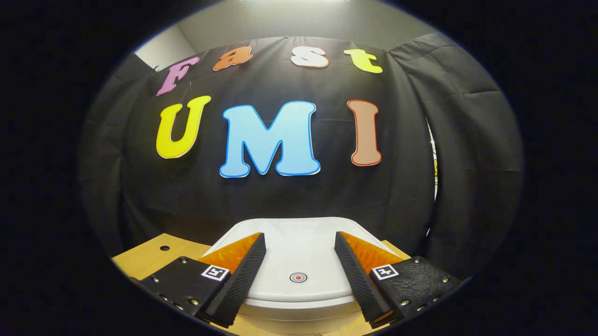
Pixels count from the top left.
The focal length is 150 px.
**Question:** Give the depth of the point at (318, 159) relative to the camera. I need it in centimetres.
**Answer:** About 49.6 centimeters

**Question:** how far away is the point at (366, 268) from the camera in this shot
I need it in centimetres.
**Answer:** About 7.5 centimeters

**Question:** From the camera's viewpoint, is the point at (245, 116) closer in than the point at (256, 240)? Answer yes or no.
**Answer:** No

